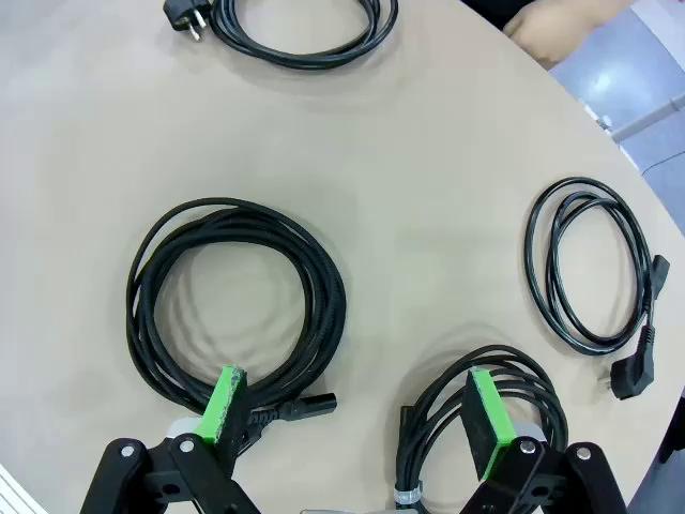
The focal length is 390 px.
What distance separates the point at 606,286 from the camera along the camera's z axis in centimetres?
29.8

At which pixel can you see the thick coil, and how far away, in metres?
(229, 217), 0.237 metres

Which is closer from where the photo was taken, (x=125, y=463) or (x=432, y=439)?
(x=125, y=463)

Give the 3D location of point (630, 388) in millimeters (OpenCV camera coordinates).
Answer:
(238, 102, 248)

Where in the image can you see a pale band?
(408,495)

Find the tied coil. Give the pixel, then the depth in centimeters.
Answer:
[428,401], 23.8 centimeters

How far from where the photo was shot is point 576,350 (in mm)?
282

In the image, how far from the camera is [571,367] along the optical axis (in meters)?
0.280

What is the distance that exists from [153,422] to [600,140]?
0.467 meters

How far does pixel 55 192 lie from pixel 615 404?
51.1cm

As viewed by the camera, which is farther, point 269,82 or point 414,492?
point 269,82

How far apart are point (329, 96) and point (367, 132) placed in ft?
0.134

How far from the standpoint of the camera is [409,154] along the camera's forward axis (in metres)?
0.279

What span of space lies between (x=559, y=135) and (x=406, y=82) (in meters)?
0.156

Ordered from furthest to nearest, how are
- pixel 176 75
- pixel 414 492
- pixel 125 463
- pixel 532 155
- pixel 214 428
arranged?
pixel 532 155 > pixel 176 75 > pixel 414 492 > pixel 214 428 > pixel 125 463

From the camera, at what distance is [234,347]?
239mm

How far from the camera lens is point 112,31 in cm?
25.2

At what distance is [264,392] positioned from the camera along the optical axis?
0.734 ft

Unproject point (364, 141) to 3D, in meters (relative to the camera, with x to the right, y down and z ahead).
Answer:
(0.015, -0.090, 0.274)

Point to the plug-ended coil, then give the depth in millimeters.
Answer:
(305, 57), 262 millimeters

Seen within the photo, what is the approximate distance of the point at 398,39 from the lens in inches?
11.62

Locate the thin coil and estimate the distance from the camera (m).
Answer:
(628, 374), 0.253 m
